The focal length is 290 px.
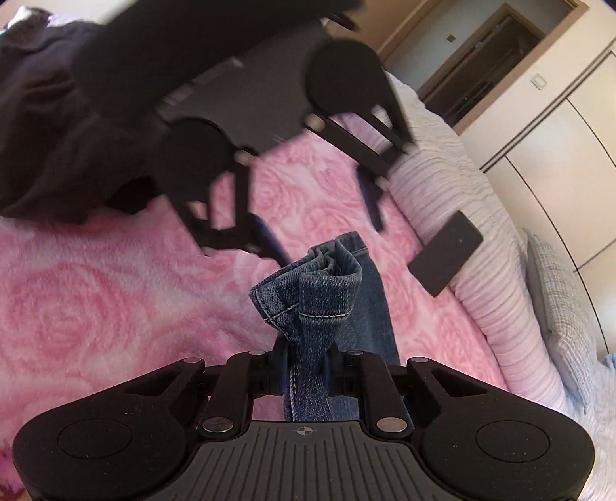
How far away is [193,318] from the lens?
0.750ft

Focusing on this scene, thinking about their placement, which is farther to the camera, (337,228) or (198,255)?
(337,228)

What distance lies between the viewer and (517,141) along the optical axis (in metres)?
1.41

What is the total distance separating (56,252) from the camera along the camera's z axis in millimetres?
172

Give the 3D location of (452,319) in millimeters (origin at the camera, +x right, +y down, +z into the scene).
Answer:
(269, 122, 489)

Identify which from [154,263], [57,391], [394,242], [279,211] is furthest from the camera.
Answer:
[394,242]

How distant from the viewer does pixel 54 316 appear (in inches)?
5.94

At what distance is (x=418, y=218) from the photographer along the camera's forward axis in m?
0.58

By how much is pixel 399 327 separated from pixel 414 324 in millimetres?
39

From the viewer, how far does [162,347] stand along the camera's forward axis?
198 mm

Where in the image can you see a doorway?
[491,46]

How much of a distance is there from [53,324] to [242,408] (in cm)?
18.7

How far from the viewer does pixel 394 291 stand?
1.419ft

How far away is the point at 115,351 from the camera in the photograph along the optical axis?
172mm

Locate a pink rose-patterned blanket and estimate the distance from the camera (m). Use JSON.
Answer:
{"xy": [87, 311], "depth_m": 0.172}

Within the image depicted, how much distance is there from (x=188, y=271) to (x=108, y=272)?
0.07m

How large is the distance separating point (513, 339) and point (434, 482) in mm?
583

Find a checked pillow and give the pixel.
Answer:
(559, 311)

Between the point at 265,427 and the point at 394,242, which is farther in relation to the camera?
the point at 394,242

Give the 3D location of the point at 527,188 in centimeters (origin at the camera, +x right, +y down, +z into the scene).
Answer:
(134.9, -41.0, 142.6)
